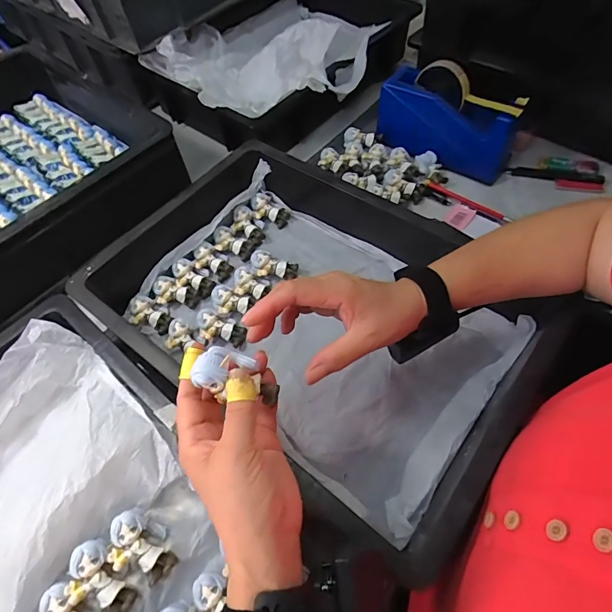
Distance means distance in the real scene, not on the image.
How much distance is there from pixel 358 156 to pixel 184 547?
0.533 metres

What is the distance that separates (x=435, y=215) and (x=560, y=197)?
163mm

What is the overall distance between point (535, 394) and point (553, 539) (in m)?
0.133

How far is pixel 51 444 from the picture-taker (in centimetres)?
35.6

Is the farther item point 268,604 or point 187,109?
point 187,109

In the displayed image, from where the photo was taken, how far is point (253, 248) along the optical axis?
545 mm

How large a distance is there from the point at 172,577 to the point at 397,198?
0.500 m

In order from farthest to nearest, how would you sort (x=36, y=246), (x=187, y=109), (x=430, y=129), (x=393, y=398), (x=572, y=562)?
(x=187, y=109) > (x=430, y=129) > (x=36, y=246) > (x=393, y=398) > (x=572, y=562)

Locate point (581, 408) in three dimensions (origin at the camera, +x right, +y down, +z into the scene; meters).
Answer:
(0.182, 0.068, 0.264)

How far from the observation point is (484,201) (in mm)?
567

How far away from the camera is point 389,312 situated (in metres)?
0.314

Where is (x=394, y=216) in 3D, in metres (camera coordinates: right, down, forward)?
(0.100, -0.102, 0.454)

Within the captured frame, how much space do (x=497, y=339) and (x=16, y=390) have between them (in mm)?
482

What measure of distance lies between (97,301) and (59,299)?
0.041 m

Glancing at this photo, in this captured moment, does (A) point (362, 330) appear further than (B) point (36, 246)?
No

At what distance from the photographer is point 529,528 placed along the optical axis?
23.8 cm

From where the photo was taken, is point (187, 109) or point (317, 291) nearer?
point (317, 291)

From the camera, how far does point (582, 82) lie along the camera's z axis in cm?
47.4

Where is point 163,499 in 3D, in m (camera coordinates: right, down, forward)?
(-0.131, 0.179, 0.369)

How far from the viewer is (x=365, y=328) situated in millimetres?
303

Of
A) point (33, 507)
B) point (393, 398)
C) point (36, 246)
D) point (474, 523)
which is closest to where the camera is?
point (474, 523)

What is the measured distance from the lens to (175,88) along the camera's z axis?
649mm

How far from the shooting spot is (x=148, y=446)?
13.98 inches
